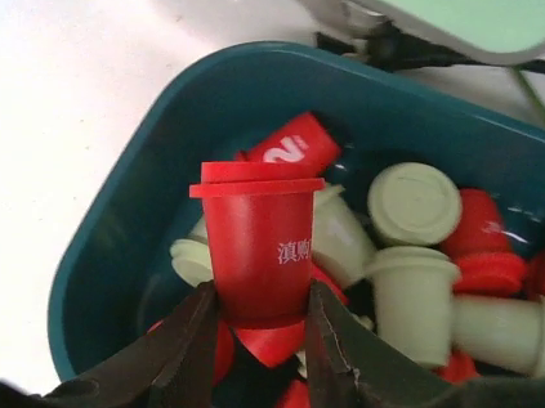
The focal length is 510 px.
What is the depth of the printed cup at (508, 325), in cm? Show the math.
Physical span ≈ 2.7 cm
Edge pixels: (508, 368), (509, 300)
Apparent span = √((509 - 508)² + (368 - 300)²) = 68 px
Distance = focal length × physical span / apparent span = 510 × 2.7 / 68 = 20.2 cm
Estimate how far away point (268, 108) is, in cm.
23.6
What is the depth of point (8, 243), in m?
0.254
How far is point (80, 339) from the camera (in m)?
0.185
